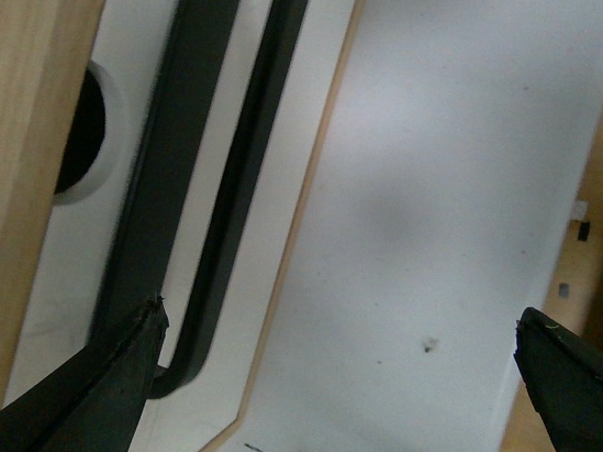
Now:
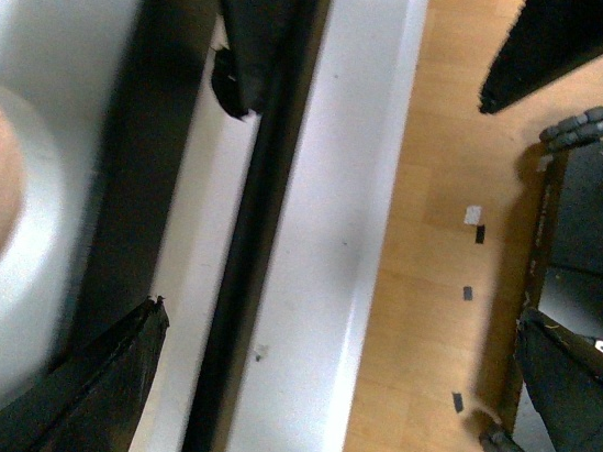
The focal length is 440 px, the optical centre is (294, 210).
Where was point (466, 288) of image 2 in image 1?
[562, 285]
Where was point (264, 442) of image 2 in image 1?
[428, 426]
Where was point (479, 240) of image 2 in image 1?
[582, 237]
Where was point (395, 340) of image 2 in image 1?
hidden
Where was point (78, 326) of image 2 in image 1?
moved
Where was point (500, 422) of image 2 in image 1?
hidden
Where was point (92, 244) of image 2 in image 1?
moved
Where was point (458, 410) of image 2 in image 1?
hidden
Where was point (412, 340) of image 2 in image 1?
hidden
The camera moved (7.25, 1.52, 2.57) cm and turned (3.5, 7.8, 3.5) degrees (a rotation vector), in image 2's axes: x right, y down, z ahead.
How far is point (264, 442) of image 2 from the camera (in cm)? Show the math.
Match in image 1: (428, 426)
Lens distortion: small
With the camera's turn undone = (428, 426) rotated by (-3.5, -7.8, -3.5) degrees = (381, 446)
Parallax in x = 381 - 264 = 117 px
Pixels from centre = 381 - 294 = 87 px
Depth = (focal length * move right - pixels from centre * move ahead) / parallax = (440 * 7.25 - 87 * 2.57) / 117 = (3190 - 223.59) / 117 = 2966.41 / 117 = 25.4 cm
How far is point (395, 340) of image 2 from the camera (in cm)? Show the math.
Match in image 1: hidden, so can't triangulate
Depth: about 96.1 cm
